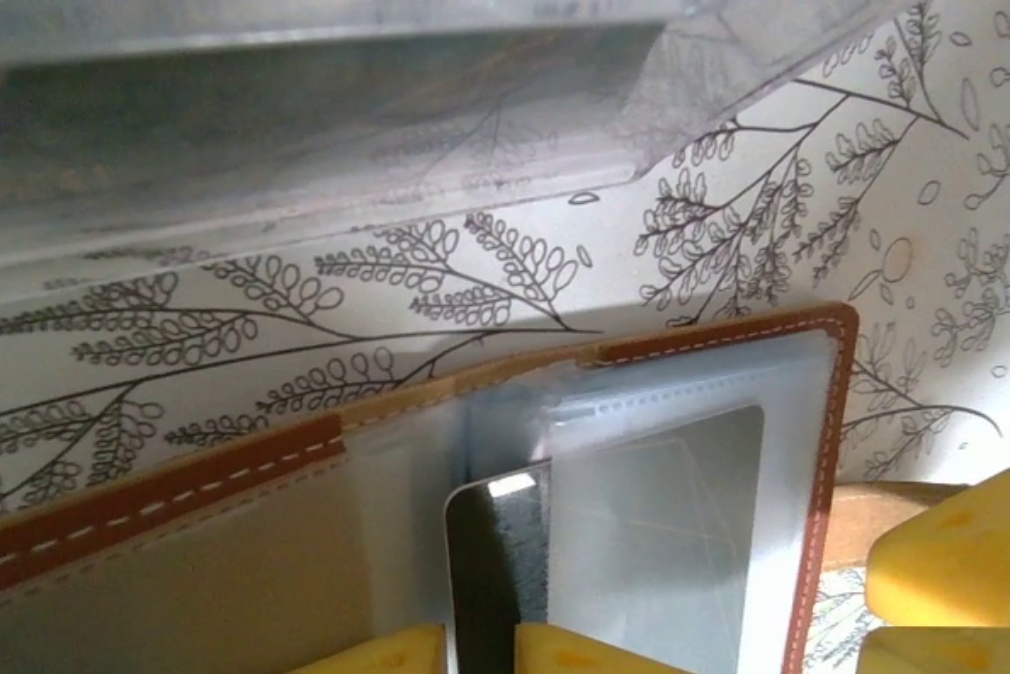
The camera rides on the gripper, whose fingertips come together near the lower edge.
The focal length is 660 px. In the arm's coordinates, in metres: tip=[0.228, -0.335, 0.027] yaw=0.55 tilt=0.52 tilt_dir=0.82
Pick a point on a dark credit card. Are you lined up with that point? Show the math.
Dark credit card: at (492, 581)
Spot straight below the gripper: (476, 643)
Offset right in the picture ≈ 0.003 m
Offset up in the picture ≈ 0.007 m
Picture right, in the arm's axes = (cos(yaw), sin(yaw)) = (cos(0.55), sin(0.55)) = (0.853, 0.523)
Picture up, in the arm's axes = (-sin(yaw), cos(yaw)) = (-0.523, 0.853)
Move = offset right × picture right + offset up × picture up = 0.003 × (0.853, 0.523) + 0.007 × (-0.523, 0.853) = (-0.001, 0.008) m
Goal = tip + move = (0.228, -0.335) + (-0.001, 0.008) = (0.227, -0.327) m
Length of the move = √((-0.001)² + 0.008²) = 0.008 m
Lined up (within 0.02 m)? 0.008 < 0.02, so yes
